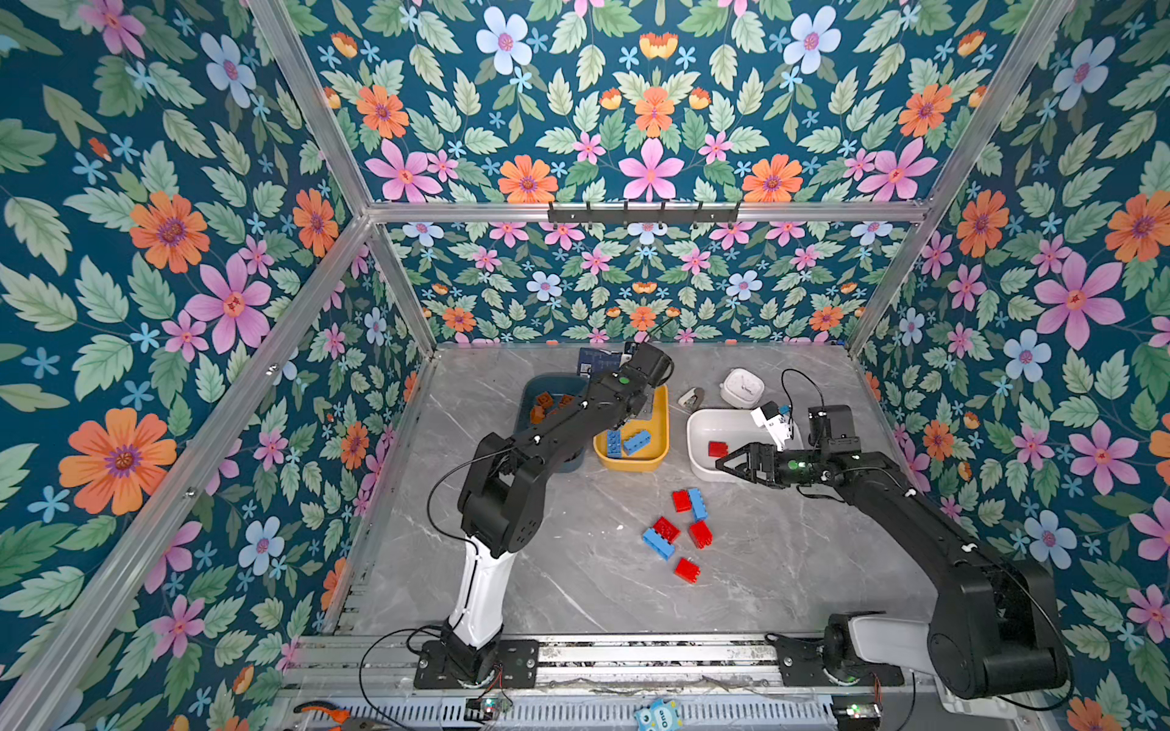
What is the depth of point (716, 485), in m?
0.96
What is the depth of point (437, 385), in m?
1.16
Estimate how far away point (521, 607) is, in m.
0.81
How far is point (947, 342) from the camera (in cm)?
92.2
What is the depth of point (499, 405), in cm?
110.6
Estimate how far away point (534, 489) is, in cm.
51.0
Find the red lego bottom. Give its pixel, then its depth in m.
(685, 569), 0.853 m
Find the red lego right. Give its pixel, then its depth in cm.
(698, 531), 88.1 cm
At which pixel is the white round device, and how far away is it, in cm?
(741, 388), 108.8 cm
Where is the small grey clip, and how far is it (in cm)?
(691, 399), 108.7 cm
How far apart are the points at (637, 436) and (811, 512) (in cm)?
39.7
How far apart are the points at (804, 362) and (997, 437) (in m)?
0.46
